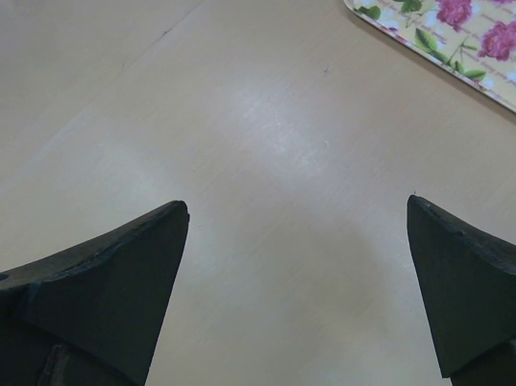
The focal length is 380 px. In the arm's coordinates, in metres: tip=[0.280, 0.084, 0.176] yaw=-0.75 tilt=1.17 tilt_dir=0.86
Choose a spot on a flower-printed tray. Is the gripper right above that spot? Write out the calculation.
Flower-printed tray: at (504, 6)
Where the gripper would land: (321, 240)
Error right in the image ≈ 0.161 m
Error up in the image ≈ 0.190 m
Image right, in the arm's axes = (cos(yaw), sin(yaw)) = (cos(-0.75), sin(-0.75)) = (0.732, -0.682)
Image up, in the arm's axes = (-sin(yaw), cos(yaw)) = (0.682, 0.732)
Move = error right × image right + error up × image up = 0.161 × (0.732, -0.682) + 0.190 × (0.682, 0.732) = (0.247, 0.029) m
Goal = tip + move = (0.280, 0.084) + (0.247, 0.029) = (0.527, 0.113) m
Length of the move = √(0.247² + 0.029²) = 0.249 m
Lined up (within 0.02 m)? 0.249 ≥ 0.02, so no
